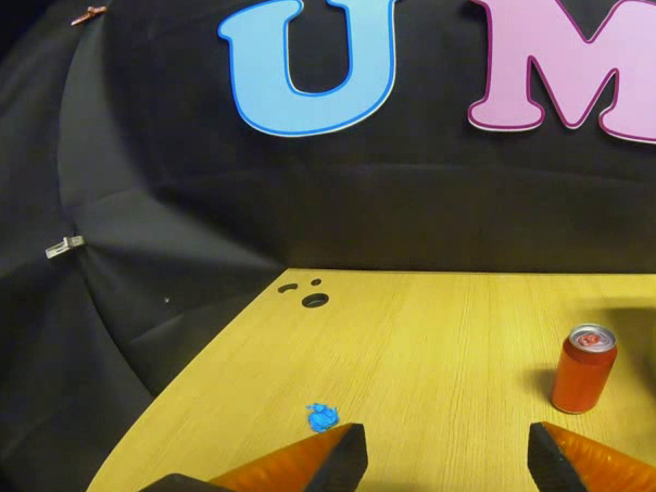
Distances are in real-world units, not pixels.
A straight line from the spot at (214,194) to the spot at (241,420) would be 51.4 centimetres long.
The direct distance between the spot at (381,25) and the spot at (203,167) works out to 46.2 centimetres.
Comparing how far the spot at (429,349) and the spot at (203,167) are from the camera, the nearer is the spot at (429,349).
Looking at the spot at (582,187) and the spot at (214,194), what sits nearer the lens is the spot at (582,187).
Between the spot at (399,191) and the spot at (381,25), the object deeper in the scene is the spot at (399,191).
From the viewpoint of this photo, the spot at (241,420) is 39.7 centimetres away.
